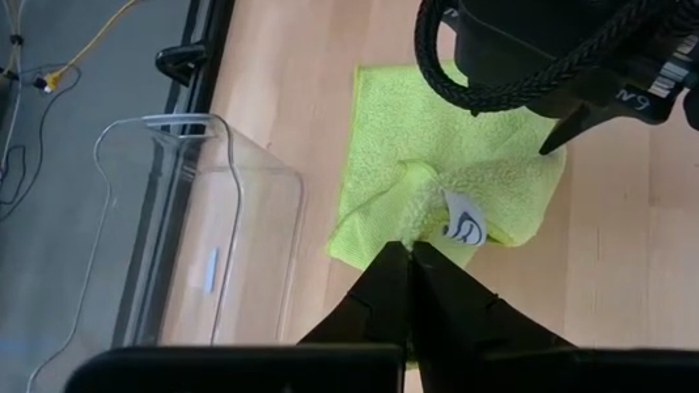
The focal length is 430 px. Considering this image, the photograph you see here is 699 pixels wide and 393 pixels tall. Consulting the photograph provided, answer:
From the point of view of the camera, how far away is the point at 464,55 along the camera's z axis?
150 millimetres

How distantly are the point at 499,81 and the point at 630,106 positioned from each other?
0.057 m

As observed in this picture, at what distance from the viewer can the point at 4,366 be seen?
214.3 cm

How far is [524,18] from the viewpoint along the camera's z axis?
12.4 centimetres

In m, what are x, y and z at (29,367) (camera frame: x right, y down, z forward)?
(-1.490, 0.797, 2.050)

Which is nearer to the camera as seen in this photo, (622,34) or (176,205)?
(622,34)

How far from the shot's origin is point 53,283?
212.1cm

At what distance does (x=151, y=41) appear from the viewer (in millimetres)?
2217

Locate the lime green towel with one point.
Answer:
(402, 208)

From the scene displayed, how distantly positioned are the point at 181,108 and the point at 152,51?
197.2 centimetres

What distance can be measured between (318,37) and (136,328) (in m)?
0.355

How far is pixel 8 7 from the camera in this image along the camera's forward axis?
3130 mm

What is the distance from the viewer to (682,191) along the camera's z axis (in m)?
0.255

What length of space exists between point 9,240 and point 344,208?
275.7 cm

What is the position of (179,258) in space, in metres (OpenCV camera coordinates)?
(-0.181, 0.067, 0.464)

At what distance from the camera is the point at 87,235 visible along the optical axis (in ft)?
6.843

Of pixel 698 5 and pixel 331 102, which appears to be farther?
pixel 331 102

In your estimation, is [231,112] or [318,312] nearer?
[318,312]
